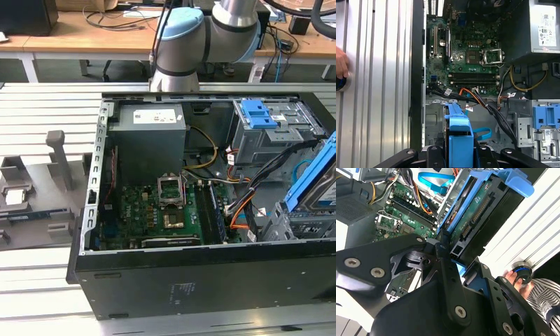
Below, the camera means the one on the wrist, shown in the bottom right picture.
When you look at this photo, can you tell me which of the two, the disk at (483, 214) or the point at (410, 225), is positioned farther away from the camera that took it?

The farther one is the point at (410, 225).

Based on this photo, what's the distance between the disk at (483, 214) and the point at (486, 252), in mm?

I'd say 377mm.

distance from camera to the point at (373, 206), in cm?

The point at (373, 206) sits about 40.4cm away.

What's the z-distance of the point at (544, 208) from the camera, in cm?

The depth is 37.9cm.

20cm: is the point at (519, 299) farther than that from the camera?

No.

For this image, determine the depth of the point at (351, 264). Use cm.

Around 6.3cm.

